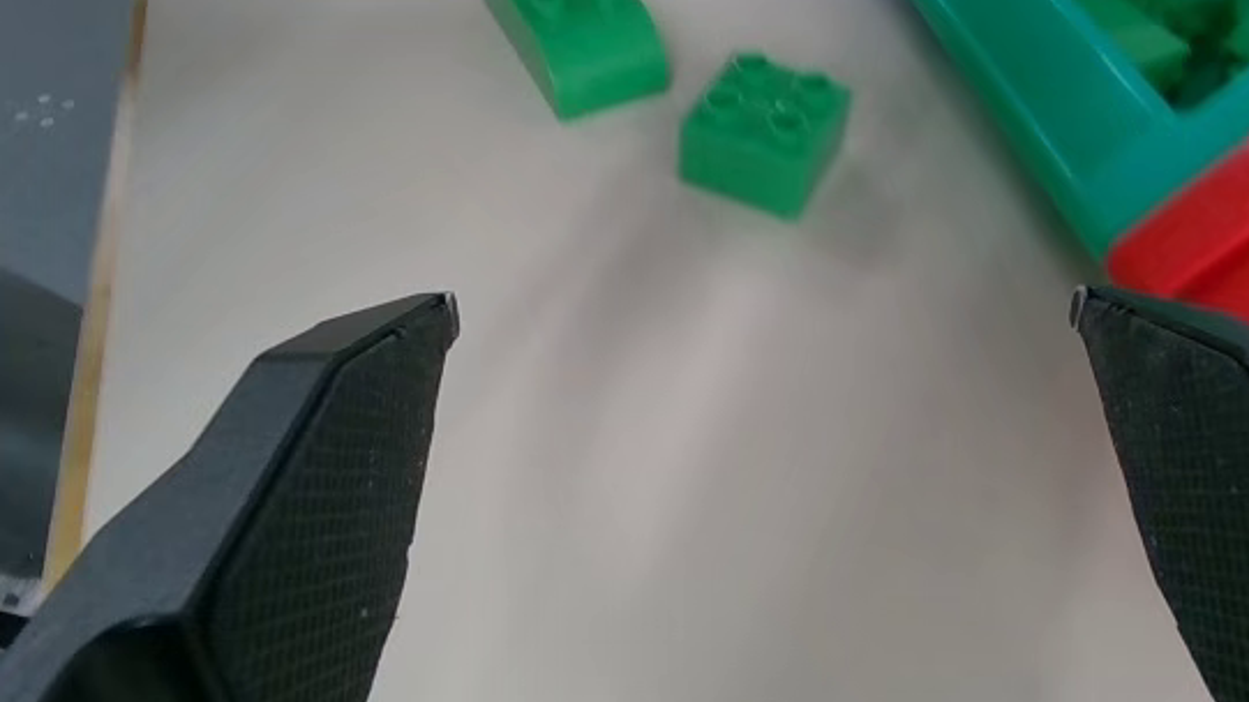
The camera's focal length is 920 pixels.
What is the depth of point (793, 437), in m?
0.18
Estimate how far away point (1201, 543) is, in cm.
7.9
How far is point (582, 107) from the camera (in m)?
0.24
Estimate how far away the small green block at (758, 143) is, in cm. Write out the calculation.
Physical size ≈ 3.5 cm
Endpoints: (737, 200), (786, 68)
Size in pixels = sqrt((786 - 737)^2 + (200 - 68)^2) = 141 px
Distance from the camera = focal length * physical size / size in pixels = 920 * 3.5 / 141 = 22.8 cm
